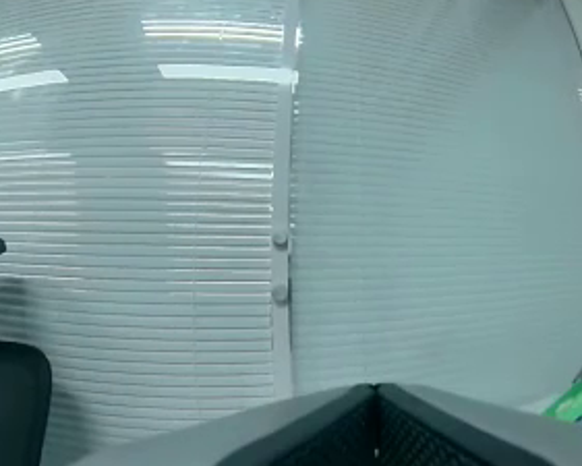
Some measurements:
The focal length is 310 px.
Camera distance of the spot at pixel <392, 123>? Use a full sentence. From the lens, the spot at pixel <392, 123> is about 65.1 cm away.
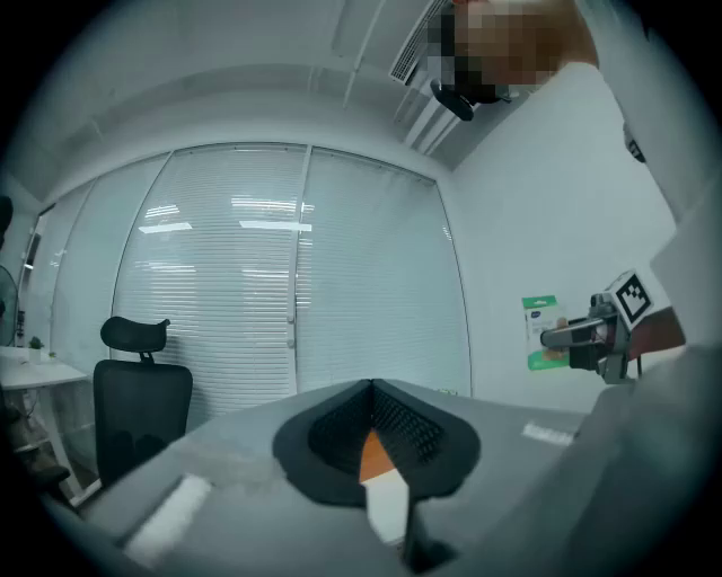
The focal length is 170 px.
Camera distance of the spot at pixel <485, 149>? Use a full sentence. From the lens, the spot at pixel <485, 149> is about 87.9 cm away.
